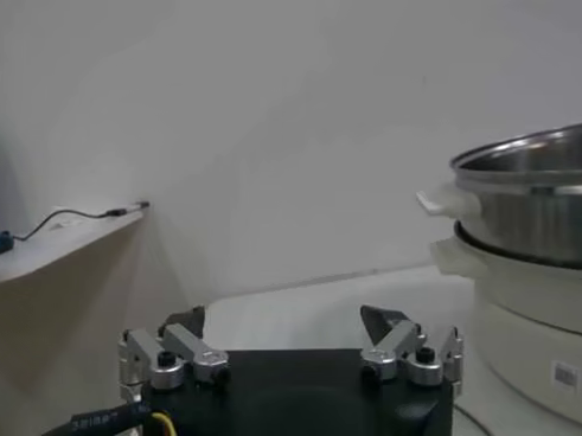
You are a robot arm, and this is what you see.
depth of the point at (209, 283) relative to the point at (458, 45), how much more
approx. 11.8 cm

How far apart, point to point, are the point at (209, 283) and the point at (295, 230)?
approx. 21.1 cm

In this picture, how far from the camera is the point at (295, 230)?
approx. 75.9 cm

What's the depth to the point at (287, 252)?
approx. 77.0 cm

Is the point at (103, 120) or the point at (524, 138) the nearer one?
the point at (524, 138)

Estimate depth: the point at (465, 75).
approx. 68.3 cm

